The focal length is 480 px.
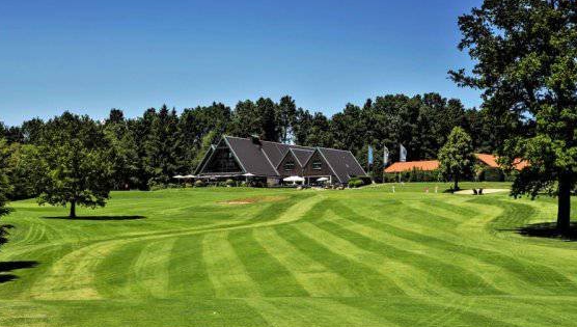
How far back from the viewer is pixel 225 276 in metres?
17.1

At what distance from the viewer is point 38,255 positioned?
76.8 feet

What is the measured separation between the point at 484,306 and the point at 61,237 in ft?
85.0

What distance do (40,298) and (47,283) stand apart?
247 cm

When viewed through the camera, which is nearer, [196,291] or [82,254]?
[196,291]

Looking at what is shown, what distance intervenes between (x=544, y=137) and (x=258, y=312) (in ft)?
61.5

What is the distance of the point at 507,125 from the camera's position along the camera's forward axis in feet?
87.9

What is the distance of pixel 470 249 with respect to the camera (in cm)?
2053

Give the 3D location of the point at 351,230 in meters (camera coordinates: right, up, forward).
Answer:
(3.54, -3.80, 26.92)

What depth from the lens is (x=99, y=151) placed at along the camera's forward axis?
135ft

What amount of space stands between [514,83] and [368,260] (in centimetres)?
1401

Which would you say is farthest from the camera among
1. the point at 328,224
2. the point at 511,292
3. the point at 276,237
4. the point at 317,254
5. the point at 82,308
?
the point at 328,224

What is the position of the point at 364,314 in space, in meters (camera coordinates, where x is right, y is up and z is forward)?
(1.77, -3.49, 11.07)

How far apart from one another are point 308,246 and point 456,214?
15.7 meters

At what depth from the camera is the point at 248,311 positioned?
11.1 metres

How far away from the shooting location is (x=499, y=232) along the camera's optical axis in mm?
27361

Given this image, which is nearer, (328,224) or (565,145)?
(565,145)

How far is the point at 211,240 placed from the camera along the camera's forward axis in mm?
25184

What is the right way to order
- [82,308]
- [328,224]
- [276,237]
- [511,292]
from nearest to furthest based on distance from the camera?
[82,308]
[511,292]
[276,237]
[328,224]

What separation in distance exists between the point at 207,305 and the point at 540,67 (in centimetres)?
2145

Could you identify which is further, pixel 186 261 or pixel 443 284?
pixel 186 261

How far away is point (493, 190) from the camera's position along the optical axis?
201 feet

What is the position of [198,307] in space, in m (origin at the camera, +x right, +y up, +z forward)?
(-2.18, -3.51, 11.63)
